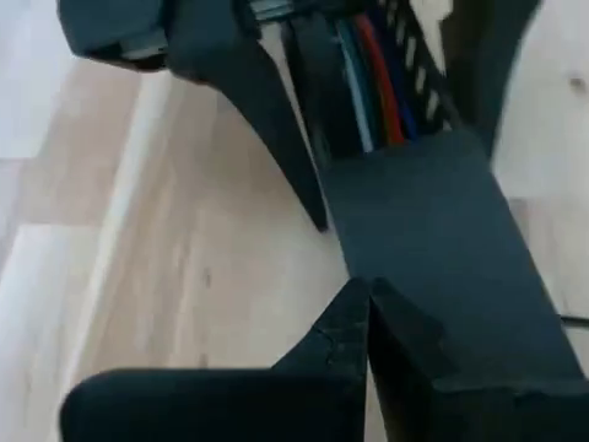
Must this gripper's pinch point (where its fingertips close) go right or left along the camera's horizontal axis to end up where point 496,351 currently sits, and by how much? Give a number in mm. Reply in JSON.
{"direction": "right", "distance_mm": 30}

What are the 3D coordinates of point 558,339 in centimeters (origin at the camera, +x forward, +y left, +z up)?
(9.4, -6.7, -3.0)

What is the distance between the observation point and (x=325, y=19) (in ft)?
0.474

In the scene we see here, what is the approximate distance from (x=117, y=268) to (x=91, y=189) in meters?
0.038

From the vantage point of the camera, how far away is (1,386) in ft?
0.527

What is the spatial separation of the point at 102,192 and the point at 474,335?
162mm

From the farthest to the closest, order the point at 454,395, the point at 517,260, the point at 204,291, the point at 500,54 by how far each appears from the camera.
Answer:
the point at 204,291 → the point at 500,54 → the point at 517,260 → the point at 454,395

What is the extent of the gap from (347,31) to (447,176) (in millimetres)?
66

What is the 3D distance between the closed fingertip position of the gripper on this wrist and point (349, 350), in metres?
0.045

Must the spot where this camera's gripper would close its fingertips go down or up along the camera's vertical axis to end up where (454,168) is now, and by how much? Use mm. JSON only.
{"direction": "up", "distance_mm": 35}

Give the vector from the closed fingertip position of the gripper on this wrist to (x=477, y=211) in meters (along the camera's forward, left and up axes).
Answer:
(0.003, -0.033, 0.022)

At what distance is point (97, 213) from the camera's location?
18.0 centimetres

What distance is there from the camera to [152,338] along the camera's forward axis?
167 mm

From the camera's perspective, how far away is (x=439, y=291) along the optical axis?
0.336 ft

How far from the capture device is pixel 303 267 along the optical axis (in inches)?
6.27

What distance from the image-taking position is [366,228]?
0.113m

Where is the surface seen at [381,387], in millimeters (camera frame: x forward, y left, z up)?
(86, -19, -37)

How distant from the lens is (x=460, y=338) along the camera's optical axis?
0.097 meters

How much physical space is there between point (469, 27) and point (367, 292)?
4.04 inches

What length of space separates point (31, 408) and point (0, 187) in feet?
0.324

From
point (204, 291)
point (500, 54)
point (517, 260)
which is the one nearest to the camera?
point (517, 260)

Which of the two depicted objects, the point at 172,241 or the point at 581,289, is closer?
the point at 581,289

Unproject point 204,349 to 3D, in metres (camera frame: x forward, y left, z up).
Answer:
(0.160, 0.035, -0.051)

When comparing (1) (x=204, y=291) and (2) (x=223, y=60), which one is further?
(1) (x=204, y=291)

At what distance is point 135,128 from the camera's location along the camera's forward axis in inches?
7.52

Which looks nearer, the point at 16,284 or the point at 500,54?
the point at 500,54

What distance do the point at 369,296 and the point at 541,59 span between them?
15.4 cm
